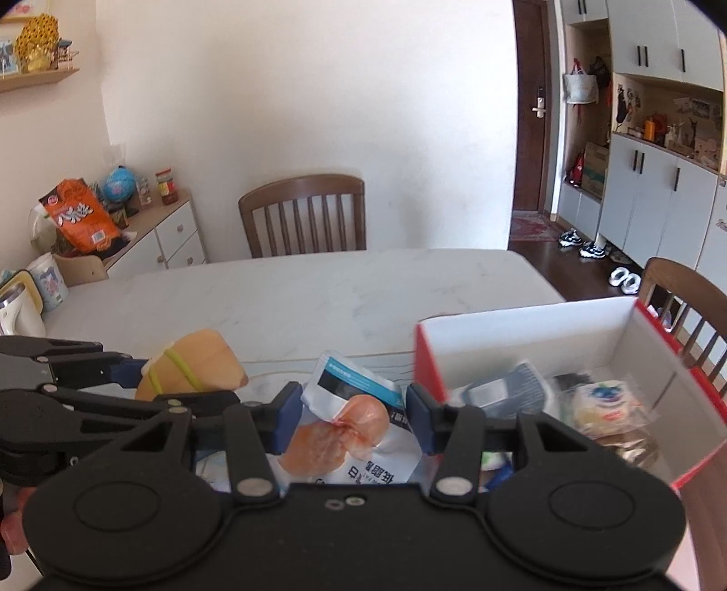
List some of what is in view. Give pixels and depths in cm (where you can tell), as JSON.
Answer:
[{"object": "pink sausage", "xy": [336, 436], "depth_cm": 12.7}, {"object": "red box", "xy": [654, 344]}, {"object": "white sideboard", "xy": [168, 237], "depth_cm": 102.9}]

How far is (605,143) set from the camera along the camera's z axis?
1804 mm

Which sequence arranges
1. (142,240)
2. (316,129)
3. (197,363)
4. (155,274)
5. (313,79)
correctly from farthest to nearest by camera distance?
(316,129), (313,79), (142,240), (155,274), (197,363)

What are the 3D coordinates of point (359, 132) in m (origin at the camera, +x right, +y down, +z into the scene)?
(0.011, -0.633, 1.082)

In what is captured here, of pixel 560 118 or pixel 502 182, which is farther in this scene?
pixel 560 118

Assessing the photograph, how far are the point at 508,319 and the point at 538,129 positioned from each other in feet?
9.914

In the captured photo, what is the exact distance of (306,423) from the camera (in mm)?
129

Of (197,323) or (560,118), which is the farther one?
(560,118)

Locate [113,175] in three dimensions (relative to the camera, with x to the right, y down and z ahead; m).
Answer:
(-0.950, -0.528, 0.992)

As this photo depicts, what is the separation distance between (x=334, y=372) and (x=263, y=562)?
0.107 meters

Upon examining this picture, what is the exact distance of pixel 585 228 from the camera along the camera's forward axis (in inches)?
87.68

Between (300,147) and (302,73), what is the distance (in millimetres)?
283

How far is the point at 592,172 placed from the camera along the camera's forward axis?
1.986 metres

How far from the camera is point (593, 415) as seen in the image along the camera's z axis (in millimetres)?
249

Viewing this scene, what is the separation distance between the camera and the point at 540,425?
7.9 cm

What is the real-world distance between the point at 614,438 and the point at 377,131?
1.149 meters

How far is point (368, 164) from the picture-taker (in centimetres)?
115.6

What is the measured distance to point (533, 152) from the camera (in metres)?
2.510
